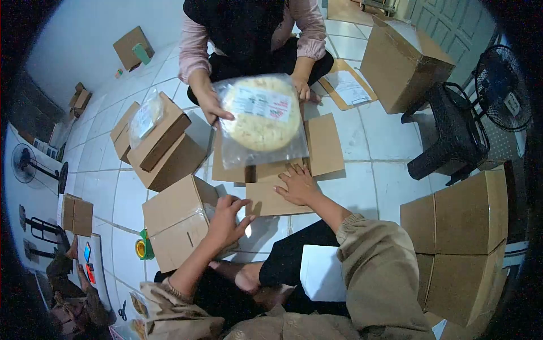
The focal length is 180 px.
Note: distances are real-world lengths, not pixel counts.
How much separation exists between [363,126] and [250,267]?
2.195 ft

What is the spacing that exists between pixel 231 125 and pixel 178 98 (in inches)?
23.84

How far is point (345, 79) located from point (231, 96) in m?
0.612

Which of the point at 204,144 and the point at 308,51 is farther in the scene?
the point at 204,144

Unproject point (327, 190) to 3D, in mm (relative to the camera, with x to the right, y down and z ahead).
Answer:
(185, 71, 568)

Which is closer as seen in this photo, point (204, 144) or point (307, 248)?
point (307, 248)

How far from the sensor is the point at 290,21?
442 mm

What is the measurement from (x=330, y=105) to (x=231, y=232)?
0.619 m

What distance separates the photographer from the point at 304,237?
43.0 centimetres

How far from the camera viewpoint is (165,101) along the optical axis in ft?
1.566

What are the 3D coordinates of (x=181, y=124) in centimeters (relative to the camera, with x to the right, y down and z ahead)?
(-28.1, -13.6, 47.3)

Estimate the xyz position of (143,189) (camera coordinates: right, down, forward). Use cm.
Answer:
(-58.7, 9.1, 63.0)

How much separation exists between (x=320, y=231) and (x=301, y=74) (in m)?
0.478

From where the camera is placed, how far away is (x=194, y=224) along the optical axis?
40.0 centimetres

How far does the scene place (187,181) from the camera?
432 mm

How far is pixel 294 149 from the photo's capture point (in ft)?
1.494

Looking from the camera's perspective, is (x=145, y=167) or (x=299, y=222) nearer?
(x=145, y=167)

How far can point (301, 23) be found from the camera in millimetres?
424

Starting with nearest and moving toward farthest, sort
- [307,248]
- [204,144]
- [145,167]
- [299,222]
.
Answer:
[307,248], [145,167], [299,222], [204,144]

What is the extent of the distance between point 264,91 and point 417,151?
67.0cm

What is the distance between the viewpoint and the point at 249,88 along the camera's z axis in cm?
39.4

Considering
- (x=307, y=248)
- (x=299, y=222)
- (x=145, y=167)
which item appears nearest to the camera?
(x=307, y=248)

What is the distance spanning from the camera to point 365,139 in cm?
61.0
